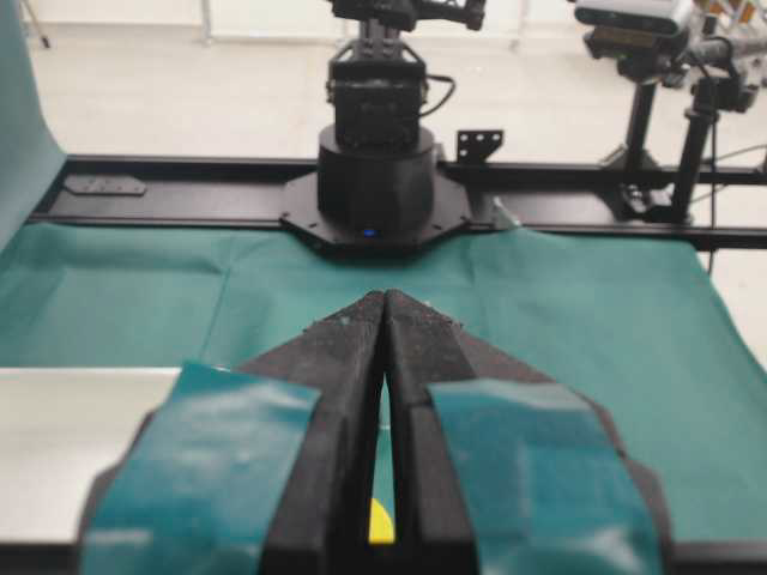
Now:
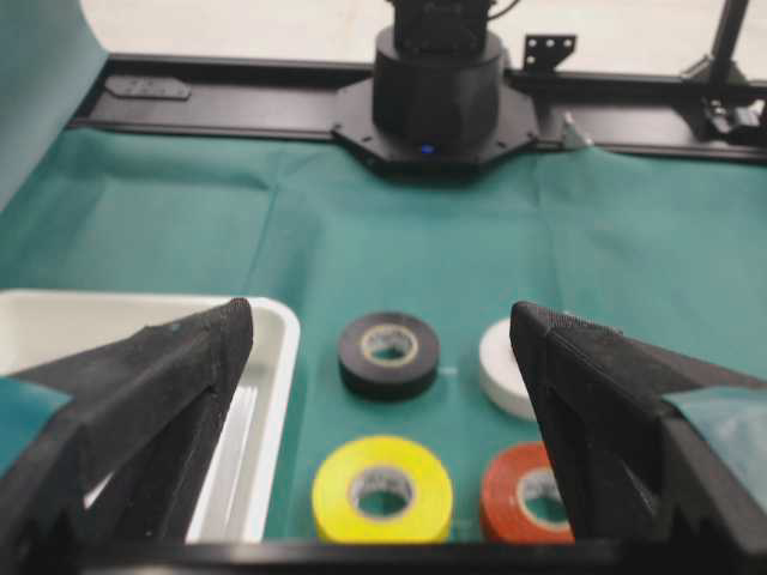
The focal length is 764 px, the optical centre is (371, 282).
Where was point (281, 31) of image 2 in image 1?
[234, 137]
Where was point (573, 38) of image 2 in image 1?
[500, 133]
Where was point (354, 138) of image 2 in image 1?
[301, 224]
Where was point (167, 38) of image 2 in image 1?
[123, 146]
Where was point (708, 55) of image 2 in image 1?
[623, 145]
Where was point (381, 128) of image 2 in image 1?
[326, 215]
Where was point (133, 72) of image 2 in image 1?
[91, 171]
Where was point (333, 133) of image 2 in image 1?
[282, 221]
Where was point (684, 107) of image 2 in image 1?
[604, 191]
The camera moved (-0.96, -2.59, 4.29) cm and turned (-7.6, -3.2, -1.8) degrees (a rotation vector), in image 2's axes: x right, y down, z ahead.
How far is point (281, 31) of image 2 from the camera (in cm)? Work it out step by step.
In image 1: (234, 137)
Lens distortion: small
With the camera's turn undone = (234, 137) rotated by (7.6, 3.2, 1.8) degrees = (280, 27)
Shift in y = 27 - 31 = -4 px, too small to triangulate
Depth ≈ 278.8 cm
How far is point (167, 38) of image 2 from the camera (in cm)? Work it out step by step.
In image 1: (123, 146)
Lens distortion: small
With the camera's turn undone = (123, 146) rotated by (7.6, 3.2, 1.8) degrees = (168, 34)
Shift in y = 34 - 38 = -4 px, too small to triangulate
Depth ≈ 272.5 cm
